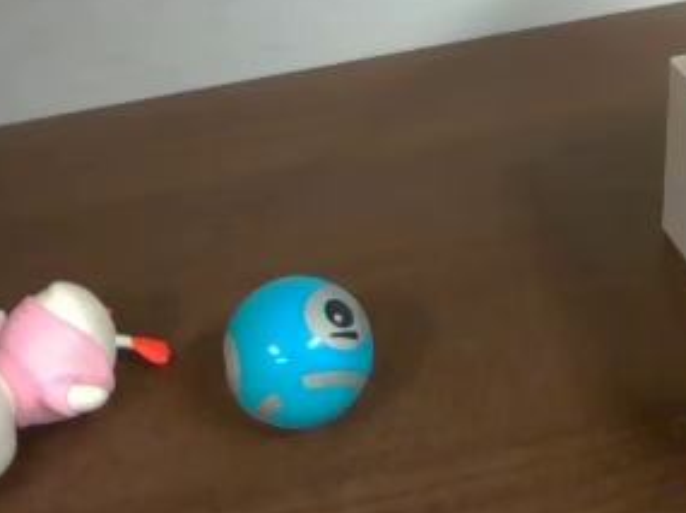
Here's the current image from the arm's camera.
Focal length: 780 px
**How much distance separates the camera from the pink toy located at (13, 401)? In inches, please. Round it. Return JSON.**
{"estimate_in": 12}

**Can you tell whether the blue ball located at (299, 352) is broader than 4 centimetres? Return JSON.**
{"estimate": true}

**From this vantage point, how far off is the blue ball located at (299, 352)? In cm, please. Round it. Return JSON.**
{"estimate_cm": 29}

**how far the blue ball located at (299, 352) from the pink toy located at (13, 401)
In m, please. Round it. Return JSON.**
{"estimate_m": 0.12}

